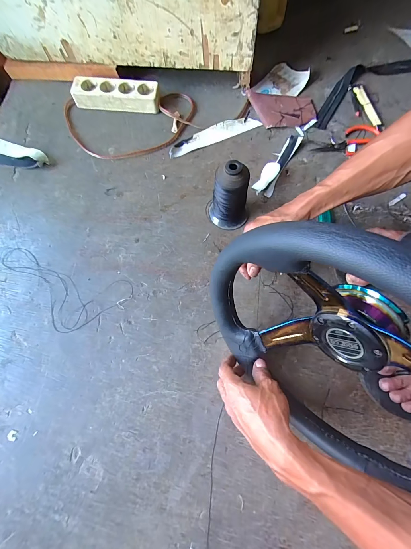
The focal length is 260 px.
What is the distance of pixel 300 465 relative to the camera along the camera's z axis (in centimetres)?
26.4

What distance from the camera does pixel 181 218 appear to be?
53.1 cm

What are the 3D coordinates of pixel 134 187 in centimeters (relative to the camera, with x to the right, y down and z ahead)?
(-15.3, -18.7, 55.4)

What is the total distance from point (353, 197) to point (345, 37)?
647mm

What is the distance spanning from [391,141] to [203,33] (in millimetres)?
431

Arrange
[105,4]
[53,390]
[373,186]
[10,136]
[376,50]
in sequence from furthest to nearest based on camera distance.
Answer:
[376,50] > [10,136] > [105,4] > [53,390] > [373,186]

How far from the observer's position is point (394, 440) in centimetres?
41.0

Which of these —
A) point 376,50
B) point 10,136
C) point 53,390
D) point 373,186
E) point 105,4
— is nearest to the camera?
point 373,186

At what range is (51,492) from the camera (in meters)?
0.394

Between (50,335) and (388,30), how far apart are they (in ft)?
3.686

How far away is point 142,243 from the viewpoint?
51.8 cm

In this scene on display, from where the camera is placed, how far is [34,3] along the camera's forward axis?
50.0 centimetres

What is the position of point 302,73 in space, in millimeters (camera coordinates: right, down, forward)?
(233, -479, 614)

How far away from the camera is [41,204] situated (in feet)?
1.794

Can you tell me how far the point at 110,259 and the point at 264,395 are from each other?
36.9 cm

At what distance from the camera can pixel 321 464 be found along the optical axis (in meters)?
0.266

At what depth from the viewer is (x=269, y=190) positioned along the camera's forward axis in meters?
0.545

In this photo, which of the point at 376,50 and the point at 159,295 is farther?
the point at 376,50

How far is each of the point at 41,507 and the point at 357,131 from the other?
0.925 metres

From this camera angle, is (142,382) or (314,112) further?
(314,112)

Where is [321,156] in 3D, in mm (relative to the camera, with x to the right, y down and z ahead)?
(257, -262, 571)

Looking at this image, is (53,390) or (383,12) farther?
(383,12)
